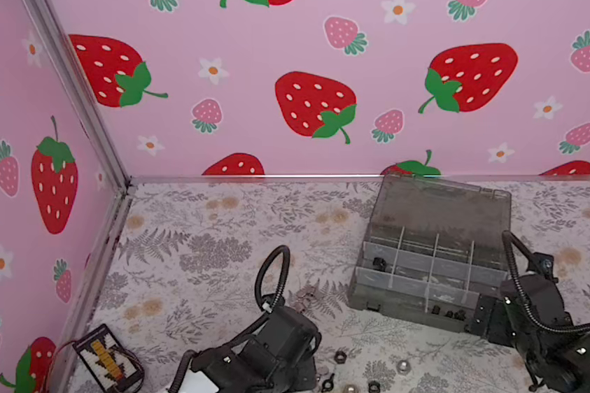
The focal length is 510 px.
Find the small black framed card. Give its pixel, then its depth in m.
(105, 358), 0.926 m
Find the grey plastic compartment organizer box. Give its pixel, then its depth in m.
(439, 235), 1.149 m
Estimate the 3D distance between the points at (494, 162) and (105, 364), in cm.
95.1
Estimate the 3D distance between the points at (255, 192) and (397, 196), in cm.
33.9
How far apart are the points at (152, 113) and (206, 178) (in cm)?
20.8
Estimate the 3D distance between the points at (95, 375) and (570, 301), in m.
0.916
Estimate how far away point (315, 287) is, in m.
1.038
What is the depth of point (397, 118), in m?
1.144
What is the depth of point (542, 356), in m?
0.631
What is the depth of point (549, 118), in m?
1.148
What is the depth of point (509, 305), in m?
0.656
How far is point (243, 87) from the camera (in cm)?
108.4
